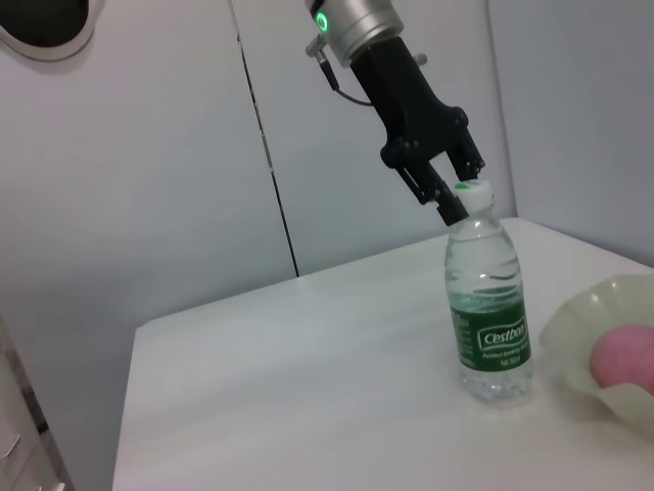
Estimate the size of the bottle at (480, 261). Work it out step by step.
Actual span ≈ 18.2 cm
Opposite edges: (466, 181), (504, 398)
Apparent span = √((504 − 466)² + (398 − 181)²) = 220 px
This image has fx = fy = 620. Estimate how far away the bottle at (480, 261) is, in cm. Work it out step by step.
Depth = focal length × actual span ÷ apparent span = 620 × 18.2 ÷ 220 = 51.3 cm
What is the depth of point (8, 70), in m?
0.779
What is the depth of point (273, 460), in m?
0.510
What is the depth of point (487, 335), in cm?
48.8
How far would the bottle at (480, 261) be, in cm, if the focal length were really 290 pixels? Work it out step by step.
Depth = focal length × actual span ÷ apparent span = 290 × 18.2 ÷ 220 = 24.0 cm
